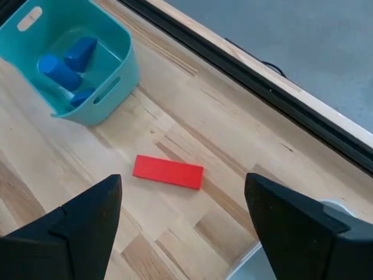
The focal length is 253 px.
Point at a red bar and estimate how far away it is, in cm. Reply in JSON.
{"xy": [169, 171], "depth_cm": 32.6}
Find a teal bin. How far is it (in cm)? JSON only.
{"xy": [68, 63], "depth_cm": 40.4}
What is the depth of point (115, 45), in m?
0.395
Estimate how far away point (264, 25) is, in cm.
132.9
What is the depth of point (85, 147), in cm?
37.9
